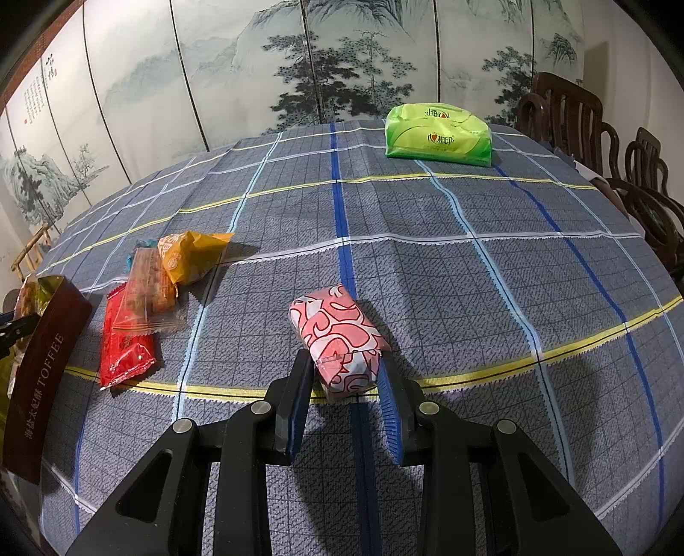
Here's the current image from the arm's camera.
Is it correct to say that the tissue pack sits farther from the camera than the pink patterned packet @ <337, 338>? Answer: yes
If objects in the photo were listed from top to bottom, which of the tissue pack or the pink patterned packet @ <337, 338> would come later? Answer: the pink patterned packet
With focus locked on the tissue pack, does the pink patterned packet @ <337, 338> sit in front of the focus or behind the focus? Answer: in front of the focus
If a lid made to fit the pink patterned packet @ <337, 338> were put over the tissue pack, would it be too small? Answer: yes
